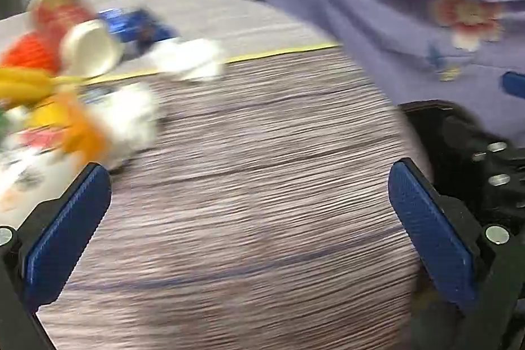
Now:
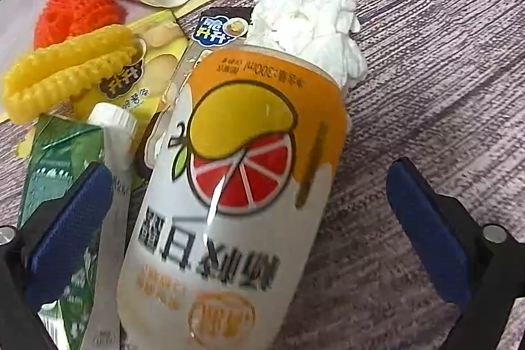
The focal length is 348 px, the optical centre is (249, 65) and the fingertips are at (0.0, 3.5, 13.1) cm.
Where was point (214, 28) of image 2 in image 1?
[92, 96]
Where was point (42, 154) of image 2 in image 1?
out of view
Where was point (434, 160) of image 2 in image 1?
[155, 201]
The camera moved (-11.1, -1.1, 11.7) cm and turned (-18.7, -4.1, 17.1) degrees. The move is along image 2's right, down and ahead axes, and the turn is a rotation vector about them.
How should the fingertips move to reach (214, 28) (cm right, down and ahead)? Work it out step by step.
Match in image 1: (92, 96)
Lens distortion: too large to triangulate
Depth ≈ 21.5 cm
Right of the camera = (x - centre x) · depth / focal length = (214 - 249) · 21.5 / 348 = -2.2 cm
Down from the camera = (y - centre y) · depth / focal length = (28 - 65) · 21.5 / 348 = -2.3 cm
Offset = (right, down, depth) - fingertips = (-2.2, -2.3, 21.5) - (0.0, 3.5, 13.1) = (-2.2, -5.8, 8.4) cm
Between the fingers? no
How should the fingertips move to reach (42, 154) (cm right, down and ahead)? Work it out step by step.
Match in image 1: out of view, so can't triangulate
Depth ≈ 14.3 cm
Right of the camera ≈ -10.1 cm
Down from the camera ≈ 4.3 cm
Offset = (right, down, depth) - fingertips = (-10.1, 4.3, 14.3) - (0.0, 3.5, 13.1) = (-10.1, 0.8, 1.2) cm
Between the fingers? no
